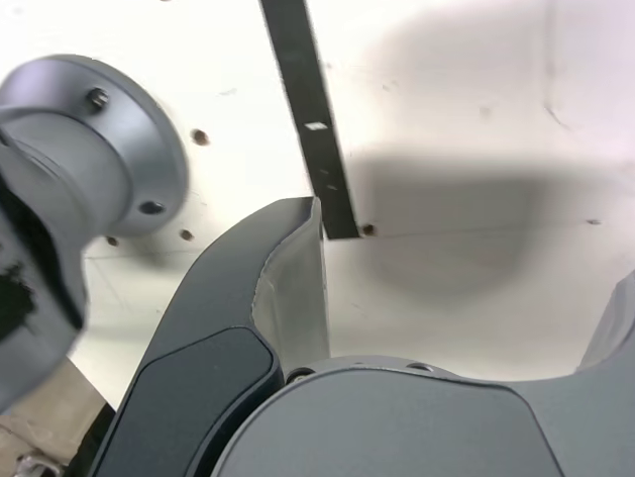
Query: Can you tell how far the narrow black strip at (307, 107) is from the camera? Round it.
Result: about 19 centimeters
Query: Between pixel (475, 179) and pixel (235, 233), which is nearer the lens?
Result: pixel (235, 233)
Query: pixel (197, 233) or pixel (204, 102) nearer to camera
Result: pixel (204, 102)
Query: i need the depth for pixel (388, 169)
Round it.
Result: about 20 centimeters
